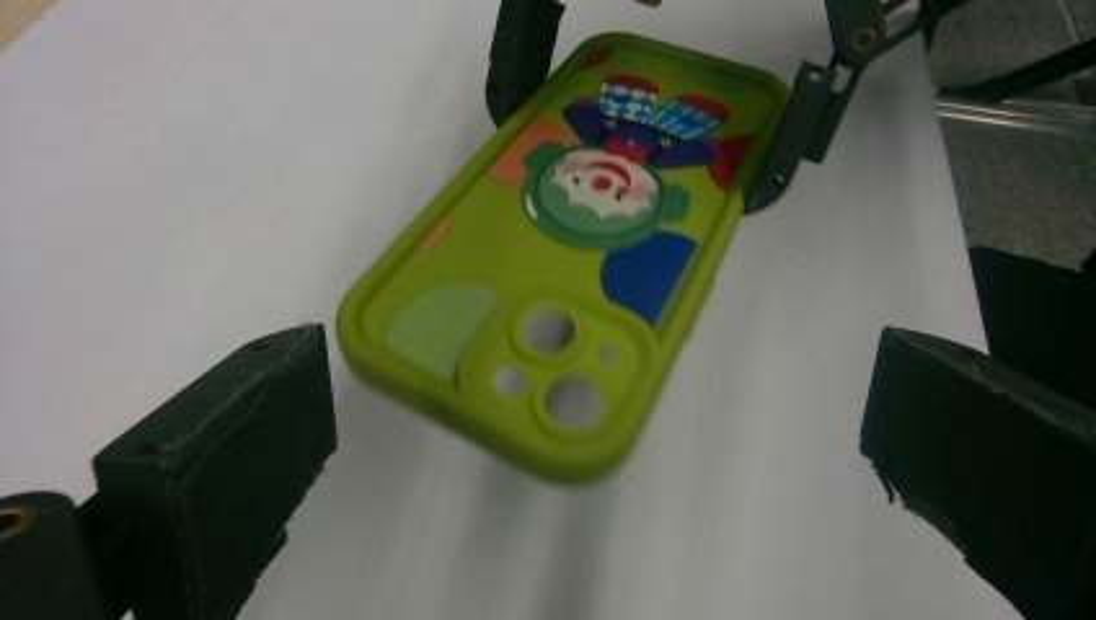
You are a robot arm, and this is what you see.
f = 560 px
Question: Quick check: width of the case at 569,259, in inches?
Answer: 3

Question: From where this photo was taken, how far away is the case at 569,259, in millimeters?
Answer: 142

